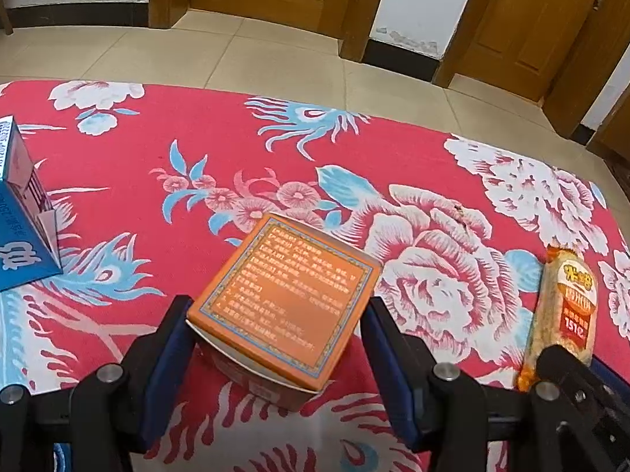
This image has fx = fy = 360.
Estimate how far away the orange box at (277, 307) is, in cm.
10.5
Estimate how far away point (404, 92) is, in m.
1.382
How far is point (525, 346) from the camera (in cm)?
15.0
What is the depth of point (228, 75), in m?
1.237
